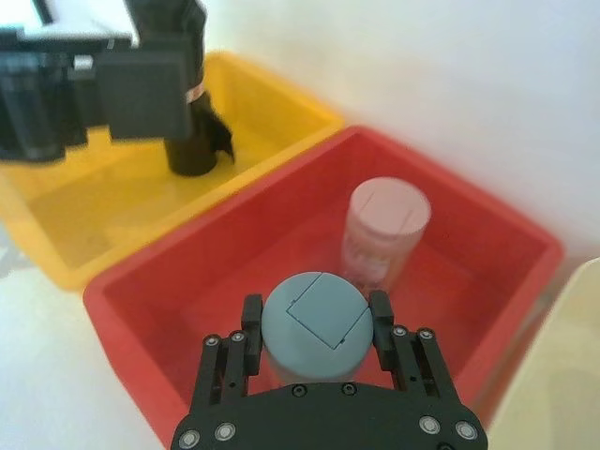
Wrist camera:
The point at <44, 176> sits 31.9 cm from the camera.
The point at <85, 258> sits 28.9 cm from the camera.
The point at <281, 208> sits 28.1 cm from the camera.
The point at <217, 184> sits 34.8 cm from the camera.
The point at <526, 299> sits 20.8 cm from the camera.
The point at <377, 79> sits 30.1 cm from the camera.
